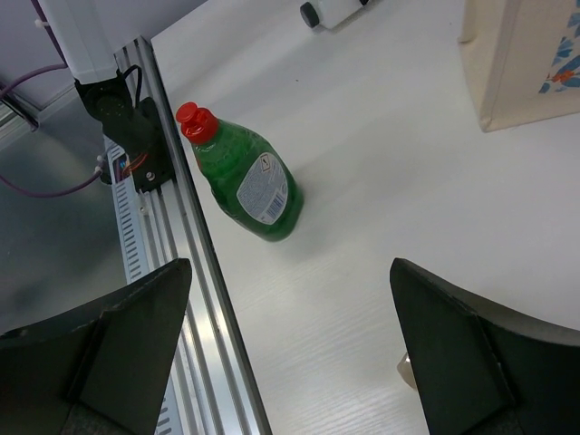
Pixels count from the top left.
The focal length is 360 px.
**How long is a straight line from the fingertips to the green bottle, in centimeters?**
approximately 21.3 cm

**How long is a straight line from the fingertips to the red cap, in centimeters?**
approximately 18.8 cm

